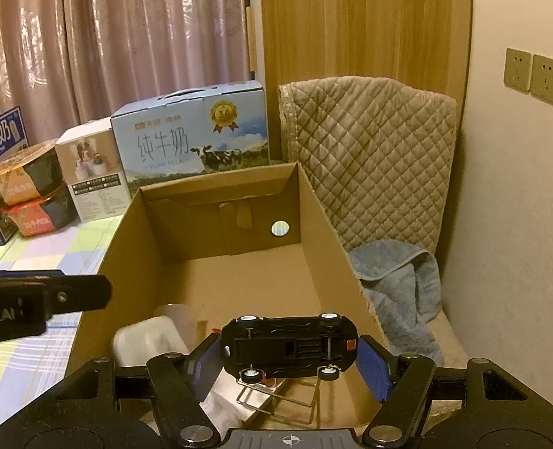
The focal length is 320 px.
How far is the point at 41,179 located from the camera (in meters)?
0.518

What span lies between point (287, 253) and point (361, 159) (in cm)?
34.5

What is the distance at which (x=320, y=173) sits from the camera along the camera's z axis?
698mm

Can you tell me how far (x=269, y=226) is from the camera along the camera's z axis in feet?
1.492

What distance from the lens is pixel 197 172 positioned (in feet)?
1.915

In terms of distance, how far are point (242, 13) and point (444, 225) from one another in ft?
3.893

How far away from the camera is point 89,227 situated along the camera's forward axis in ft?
1.908

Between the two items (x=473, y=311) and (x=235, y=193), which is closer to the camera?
(x=235, y=193)

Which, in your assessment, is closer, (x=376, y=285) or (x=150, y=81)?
(x=376, y=285)

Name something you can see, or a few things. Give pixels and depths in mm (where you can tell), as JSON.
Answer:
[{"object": "quilted cushion", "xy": [369, 155], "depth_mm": 693}, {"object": "wire clip", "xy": [279, 396]}, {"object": "clear cup", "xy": [175, 310]}, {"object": "grey towel", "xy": [403, 284], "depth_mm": 697}, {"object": "black toy car", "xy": [287, 347], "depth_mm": 132}, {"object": "white container", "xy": [147, 340]}]

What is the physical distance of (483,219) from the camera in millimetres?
683

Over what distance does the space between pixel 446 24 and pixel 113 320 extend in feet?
2.806

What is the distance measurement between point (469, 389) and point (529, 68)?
69.5 cm

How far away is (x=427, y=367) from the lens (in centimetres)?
8.0

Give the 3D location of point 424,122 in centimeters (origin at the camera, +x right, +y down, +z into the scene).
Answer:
(33.2, -24.1, 65.7)

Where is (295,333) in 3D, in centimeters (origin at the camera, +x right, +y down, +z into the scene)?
(0.8, 4.6, 13.2)

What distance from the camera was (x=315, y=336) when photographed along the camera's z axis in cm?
13.2

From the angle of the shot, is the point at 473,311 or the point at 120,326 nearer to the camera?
the point at 120,326
